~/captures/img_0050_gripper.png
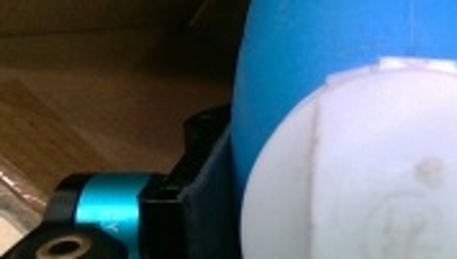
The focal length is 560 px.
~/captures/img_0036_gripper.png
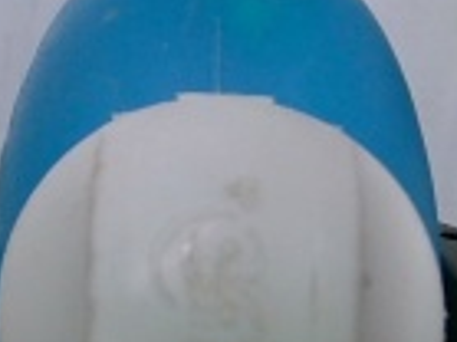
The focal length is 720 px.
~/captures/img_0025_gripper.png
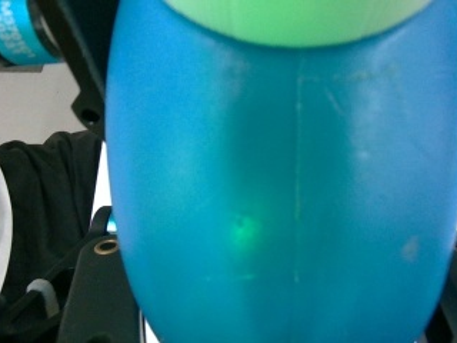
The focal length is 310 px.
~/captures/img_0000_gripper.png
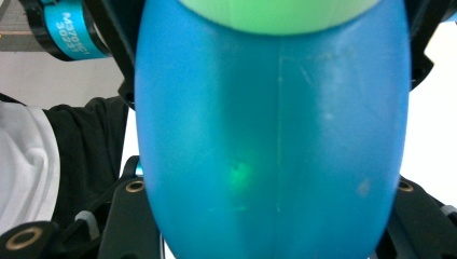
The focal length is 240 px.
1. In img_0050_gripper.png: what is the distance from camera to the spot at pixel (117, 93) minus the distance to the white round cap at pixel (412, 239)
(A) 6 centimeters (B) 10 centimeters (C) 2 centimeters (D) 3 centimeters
B
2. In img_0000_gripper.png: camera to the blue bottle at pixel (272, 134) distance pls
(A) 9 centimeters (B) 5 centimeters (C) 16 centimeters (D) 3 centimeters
B
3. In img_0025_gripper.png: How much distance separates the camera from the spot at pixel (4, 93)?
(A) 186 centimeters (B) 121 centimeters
B
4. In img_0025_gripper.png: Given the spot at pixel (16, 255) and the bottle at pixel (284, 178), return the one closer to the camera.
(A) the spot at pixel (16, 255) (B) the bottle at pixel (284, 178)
B
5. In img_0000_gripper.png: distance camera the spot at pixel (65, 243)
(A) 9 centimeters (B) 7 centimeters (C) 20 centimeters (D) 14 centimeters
B
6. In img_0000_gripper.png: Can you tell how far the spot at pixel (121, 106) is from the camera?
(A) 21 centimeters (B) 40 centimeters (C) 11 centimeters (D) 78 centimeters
B
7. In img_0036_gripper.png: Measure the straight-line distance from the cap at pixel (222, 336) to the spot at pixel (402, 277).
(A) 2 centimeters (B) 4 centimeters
A
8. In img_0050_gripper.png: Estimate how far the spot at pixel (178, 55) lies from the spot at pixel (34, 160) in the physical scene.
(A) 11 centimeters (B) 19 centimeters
A
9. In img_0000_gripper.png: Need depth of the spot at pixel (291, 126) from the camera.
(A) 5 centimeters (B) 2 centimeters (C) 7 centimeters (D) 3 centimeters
A
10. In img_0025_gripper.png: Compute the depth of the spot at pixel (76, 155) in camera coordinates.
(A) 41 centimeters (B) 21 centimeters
A
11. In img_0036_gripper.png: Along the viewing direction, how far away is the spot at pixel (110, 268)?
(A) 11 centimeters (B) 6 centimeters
B
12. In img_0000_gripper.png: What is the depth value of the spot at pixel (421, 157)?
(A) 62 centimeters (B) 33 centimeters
B
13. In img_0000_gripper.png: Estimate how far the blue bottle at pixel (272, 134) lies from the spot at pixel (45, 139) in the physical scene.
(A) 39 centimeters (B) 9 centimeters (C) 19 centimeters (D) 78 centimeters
A
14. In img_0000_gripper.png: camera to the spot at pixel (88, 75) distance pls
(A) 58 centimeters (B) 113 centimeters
B
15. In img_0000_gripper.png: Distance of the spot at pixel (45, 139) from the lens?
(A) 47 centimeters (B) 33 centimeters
B
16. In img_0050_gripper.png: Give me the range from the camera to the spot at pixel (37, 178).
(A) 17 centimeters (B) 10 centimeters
B
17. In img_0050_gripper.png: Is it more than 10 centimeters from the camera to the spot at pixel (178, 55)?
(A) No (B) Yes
B
